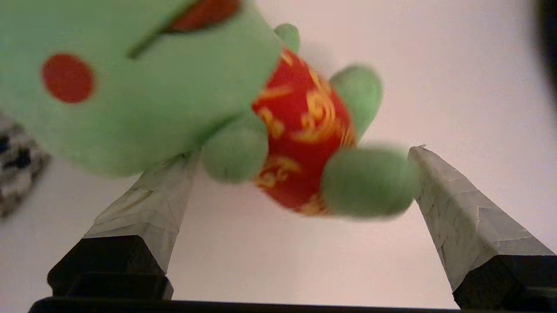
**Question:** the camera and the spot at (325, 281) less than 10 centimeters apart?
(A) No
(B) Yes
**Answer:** (A)

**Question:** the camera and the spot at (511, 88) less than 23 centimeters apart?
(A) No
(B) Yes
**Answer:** (A)

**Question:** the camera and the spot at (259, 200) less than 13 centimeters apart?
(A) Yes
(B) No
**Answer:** (B)

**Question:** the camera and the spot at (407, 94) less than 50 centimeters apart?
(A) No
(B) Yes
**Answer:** (B)

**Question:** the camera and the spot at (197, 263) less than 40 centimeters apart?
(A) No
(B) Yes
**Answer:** (B)

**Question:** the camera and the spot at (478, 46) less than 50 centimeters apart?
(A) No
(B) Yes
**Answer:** (B)

